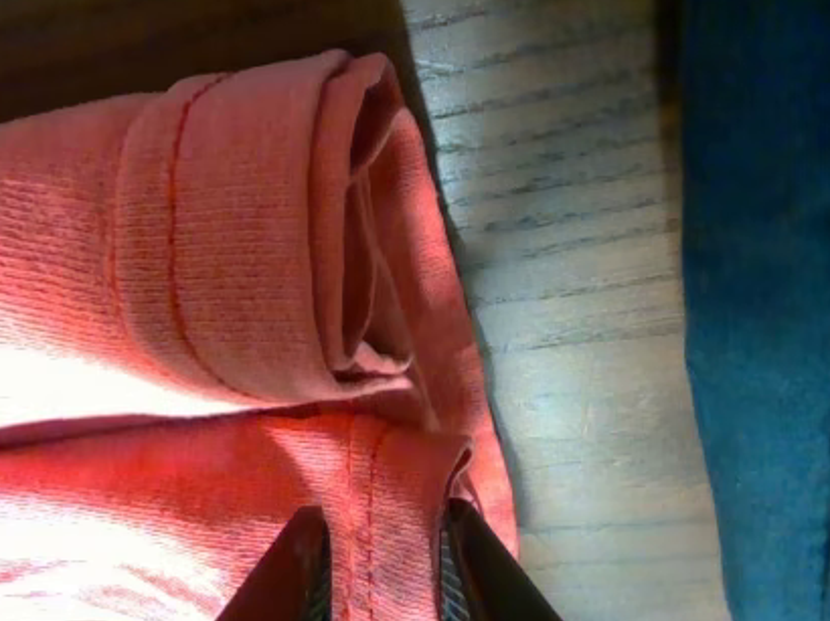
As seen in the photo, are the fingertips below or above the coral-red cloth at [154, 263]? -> below
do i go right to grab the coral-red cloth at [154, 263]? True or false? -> false
